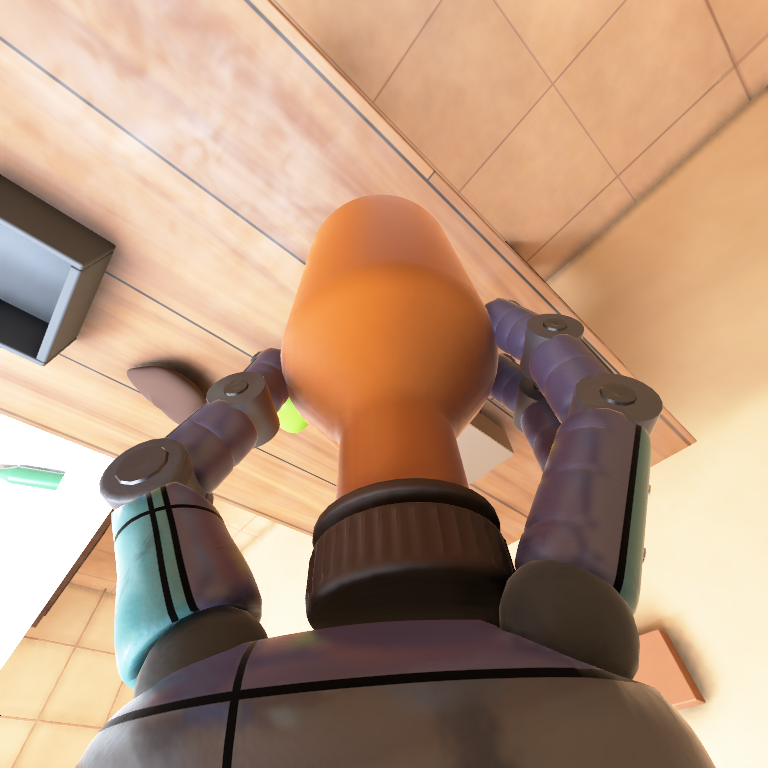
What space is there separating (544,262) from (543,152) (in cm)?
29.7

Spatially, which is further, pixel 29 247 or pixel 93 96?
pixel 29 247

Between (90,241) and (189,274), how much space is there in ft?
0.244

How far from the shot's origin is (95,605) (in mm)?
2208

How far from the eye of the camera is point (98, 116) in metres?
0.277

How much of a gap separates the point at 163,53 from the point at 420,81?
0.823 meters

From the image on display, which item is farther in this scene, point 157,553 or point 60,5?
point 60,5

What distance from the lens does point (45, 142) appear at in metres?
0.285

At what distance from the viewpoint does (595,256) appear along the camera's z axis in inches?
42.45

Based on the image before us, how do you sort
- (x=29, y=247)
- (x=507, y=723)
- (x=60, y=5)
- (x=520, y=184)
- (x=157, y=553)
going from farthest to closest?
(x=520, y=184) > (x=29, y=247) > (x=60, y=5) > (x=157, y=553) > (x=507, y=723)

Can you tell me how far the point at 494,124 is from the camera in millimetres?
941

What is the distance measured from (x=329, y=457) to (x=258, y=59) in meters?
0.401

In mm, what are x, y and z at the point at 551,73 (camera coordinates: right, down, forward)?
(389, -720, 885)

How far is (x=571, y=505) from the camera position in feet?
0.141

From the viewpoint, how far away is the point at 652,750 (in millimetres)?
26

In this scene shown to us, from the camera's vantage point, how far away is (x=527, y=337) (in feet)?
0.249

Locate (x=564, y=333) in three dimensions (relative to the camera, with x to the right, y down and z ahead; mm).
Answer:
(34, -10, 73)

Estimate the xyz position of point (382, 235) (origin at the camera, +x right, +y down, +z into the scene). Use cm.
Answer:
(0.0, -3.5, 9.0)

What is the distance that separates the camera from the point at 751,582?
0.514m

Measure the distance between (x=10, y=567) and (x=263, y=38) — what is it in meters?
2.453

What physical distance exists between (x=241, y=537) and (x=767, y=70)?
2500 millimetres

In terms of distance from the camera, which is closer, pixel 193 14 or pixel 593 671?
pixel 593 671

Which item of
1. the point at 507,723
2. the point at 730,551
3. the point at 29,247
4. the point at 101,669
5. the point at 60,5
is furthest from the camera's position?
the point at 101,669
